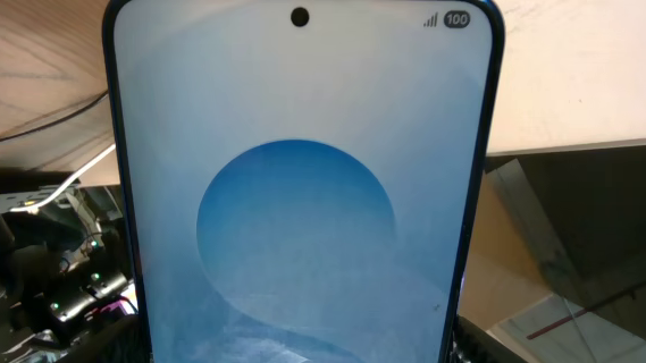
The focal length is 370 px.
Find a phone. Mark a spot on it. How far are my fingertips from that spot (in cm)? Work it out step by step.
Where the fingertips would meet: at (295, 335), depth ~ 9.5 cm
Phone: at (302, 108), depth ~ 7.3 cm
Forward = object depth - fingertip depth = 7.3 - 9.5 = -2.2 cm
Right of the fingertips ~ 0.2 cm
Down from the fingertips ~ -5.3 cm
Straight-line distance = sqrt(forward**2 + right**2 + down**2) = sqrt((-2.2)**2 + 0.2**2 + (-5.3)**2) = 5.7 cm
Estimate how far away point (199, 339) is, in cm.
9.0
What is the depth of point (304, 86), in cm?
7.2
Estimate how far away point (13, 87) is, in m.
0.33
